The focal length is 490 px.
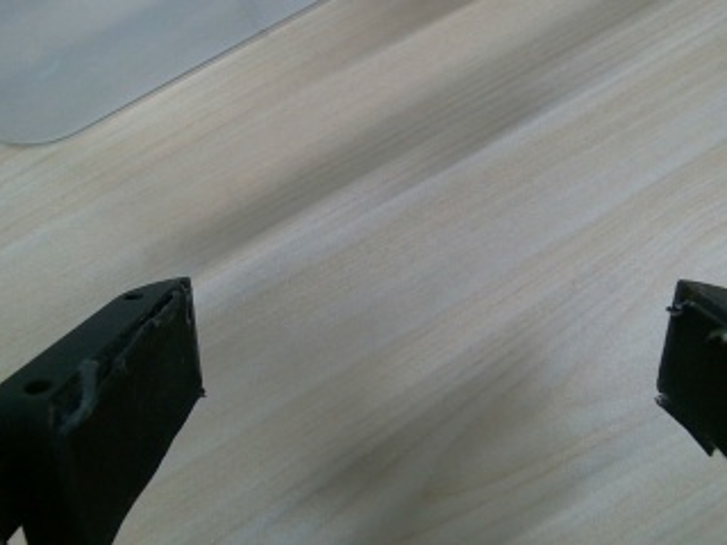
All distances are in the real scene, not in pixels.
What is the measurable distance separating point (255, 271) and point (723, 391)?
113 millimetres

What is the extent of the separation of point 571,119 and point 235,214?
10.5 centimetres

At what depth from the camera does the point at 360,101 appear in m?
0.152

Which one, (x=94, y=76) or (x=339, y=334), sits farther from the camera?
(x=94, y=76)

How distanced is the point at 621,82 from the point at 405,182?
0.245 ft

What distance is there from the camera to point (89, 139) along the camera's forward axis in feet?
0.507

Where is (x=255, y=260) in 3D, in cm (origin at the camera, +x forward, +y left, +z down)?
(14.4, 3.1, -0.4)

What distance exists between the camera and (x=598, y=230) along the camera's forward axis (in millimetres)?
140

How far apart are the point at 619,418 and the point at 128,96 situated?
0.173 meters

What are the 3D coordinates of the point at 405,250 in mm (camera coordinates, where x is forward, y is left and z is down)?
(142, -12, -6)

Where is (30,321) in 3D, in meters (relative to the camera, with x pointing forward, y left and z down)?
(0.144, 0.095, 0.014)

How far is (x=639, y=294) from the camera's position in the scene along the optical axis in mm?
135

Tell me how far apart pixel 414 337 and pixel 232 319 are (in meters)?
0.051

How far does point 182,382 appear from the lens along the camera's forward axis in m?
0.091

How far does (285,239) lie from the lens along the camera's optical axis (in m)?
0.144

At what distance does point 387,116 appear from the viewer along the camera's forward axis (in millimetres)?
151

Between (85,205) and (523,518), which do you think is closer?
(523,518)

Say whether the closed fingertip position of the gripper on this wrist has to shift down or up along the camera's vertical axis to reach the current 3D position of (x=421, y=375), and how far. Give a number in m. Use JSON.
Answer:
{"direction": "down", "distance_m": 0.021}

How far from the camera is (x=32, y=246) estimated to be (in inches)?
5.84

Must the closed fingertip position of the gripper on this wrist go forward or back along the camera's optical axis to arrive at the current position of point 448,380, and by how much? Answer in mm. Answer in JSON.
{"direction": "forward", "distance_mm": 21}

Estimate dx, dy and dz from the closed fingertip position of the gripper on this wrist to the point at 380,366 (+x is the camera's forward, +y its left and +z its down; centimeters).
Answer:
(2.2, 1.0, 1.8)

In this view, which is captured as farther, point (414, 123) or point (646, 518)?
point (414, 123)

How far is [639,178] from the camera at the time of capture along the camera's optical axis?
142mm

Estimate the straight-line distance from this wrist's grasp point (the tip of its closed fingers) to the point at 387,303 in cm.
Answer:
2.7

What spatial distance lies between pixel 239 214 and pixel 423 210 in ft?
0.177
